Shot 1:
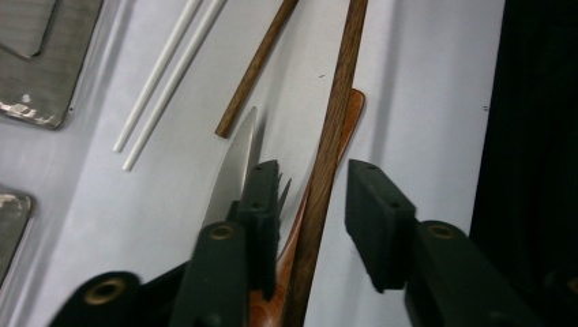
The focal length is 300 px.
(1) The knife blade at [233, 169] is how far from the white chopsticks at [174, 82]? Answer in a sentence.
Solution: It's about 77mm.
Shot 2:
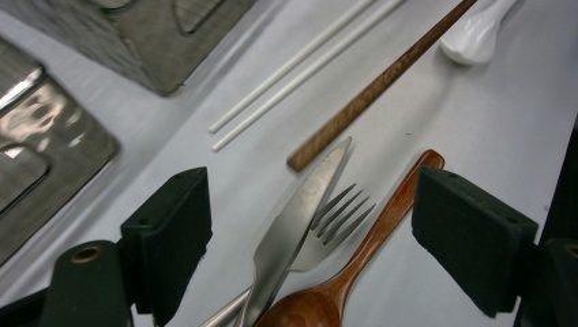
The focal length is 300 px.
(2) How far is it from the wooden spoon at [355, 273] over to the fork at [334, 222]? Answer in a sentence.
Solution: I get 32mm.
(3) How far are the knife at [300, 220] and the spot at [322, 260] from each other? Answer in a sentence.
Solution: It comes to 27mm.
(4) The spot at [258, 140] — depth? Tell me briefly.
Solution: Somewhere near 209mm.
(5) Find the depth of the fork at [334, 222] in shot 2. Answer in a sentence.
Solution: I'd say 183mm.
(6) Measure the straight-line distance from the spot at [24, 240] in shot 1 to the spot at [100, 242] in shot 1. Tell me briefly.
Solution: 52mm
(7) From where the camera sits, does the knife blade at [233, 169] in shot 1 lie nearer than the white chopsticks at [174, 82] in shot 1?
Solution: yes
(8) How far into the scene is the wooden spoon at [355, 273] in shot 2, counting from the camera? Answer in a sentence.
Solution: Its depth is about 166mm.
